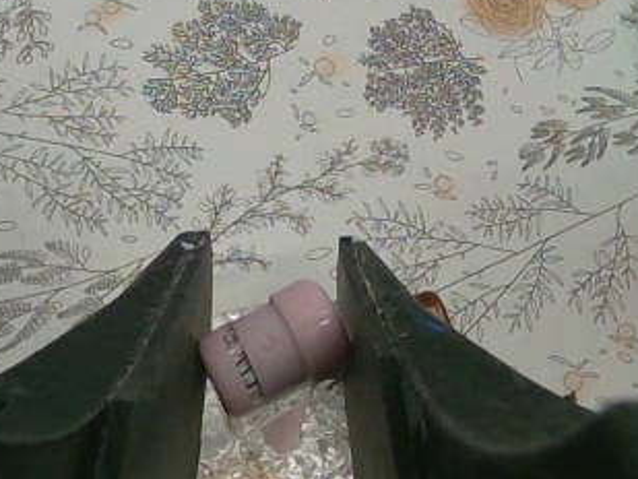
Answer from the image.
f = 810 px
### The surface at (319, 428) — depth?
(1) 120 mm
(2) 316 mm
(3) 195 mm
(2) 316 mm

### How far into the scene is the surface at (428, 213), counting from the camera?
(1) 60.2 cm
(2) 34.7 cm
(2) 34.7 cm

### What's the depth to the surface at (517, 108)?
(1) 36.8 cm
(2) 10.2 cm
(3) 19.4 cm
(1) 36.8 cm

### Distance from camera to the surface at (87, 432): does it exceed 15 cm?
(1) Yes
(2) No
(2) No

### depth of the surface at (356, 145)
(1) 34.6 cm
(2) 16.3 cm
(1) 34.6 cm

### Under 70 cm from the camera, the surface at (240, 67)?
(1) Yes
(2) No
(1) Yes

